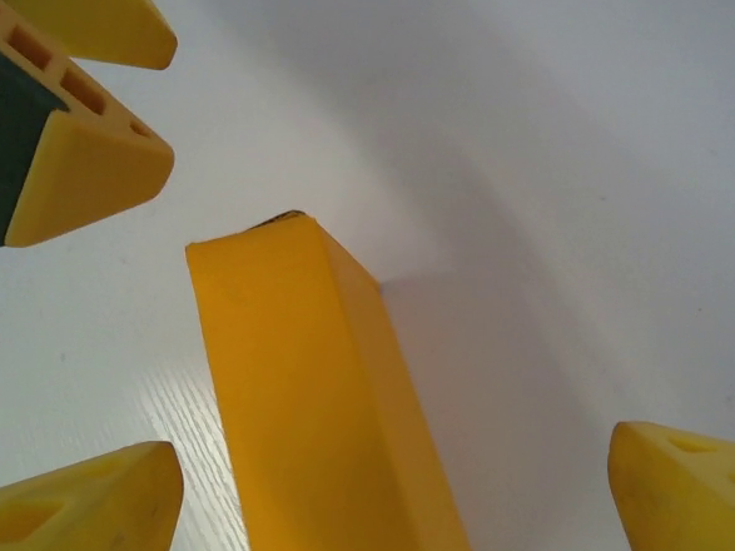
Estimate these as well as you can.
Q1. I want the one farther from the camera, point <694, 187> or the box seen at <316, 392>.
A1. point <694, 187>

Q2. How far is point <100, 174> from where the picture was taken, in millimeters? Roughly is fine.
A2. 103

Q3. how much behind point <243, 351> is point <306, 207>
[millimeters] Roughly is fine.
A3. 137

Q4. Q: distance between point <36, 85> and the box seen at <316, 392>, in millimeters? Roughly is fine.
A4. 90

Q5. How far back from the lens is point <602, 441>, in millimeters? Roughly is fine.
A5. 206

